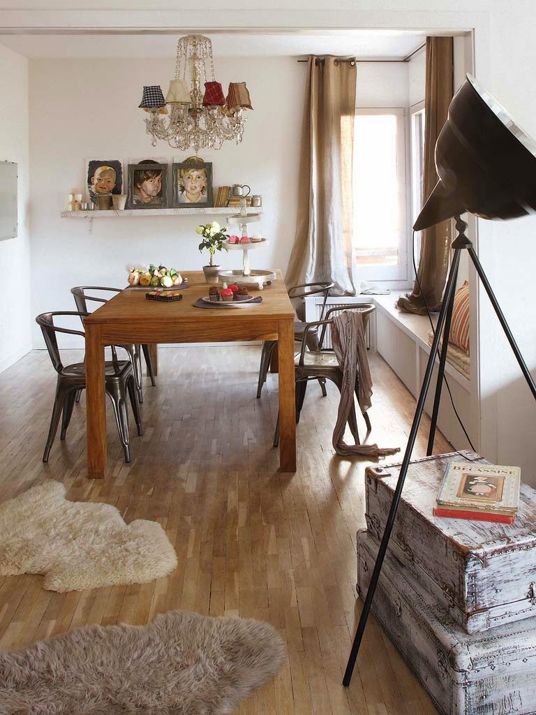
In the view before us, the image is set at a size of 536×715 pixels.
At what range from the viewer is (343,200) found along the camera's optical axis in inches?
283

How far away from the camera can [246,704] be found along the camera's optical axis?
2.07m

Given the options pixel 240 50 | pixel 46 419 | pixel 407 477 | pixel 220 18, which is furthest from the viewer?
pixel 240 50

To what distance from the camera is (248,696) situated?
6.88ft

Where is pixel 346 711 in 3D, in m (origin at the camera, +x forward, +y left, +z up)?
(2.04, -0.21, -0.97)

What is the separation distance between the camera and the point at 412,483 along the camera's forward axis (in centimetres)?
231

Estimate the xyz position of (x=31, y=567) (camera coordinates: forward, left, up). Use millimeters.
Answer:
(2877, 916, -811)

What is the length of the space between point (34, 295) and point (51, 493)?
4.21m

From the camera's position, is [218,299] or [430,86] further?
[430,86]

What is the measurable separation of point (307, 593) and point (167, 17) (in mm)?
2479

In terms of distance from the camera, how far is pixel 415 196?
721cm

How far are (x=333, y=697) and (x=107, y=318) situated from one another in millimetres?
2273

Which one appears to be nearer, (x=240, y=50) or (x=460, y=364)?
(x=460, y=364)

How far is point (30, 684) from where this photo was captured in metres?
2.15

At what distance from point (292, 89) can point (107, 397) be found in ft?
11.9

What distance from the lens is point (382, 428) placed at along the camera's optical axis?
4.57m

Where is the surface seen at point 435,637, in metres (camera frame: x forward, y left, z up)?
(1.97, -0.44, -0.74)

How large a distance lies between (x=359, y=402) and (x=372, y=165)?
3.83 metres

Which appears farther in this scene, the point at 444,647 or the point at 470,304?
the point at 470,304

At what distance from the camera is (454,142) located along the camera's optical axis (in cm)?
203

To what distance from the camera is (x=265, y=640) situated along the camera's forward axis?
2336 mm

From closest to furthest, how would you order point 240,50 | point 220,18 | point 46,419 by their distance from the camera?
1. point 220,18
2. point 46,419
3. point 240,50

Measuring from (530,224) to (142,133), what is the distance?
15.5 ft
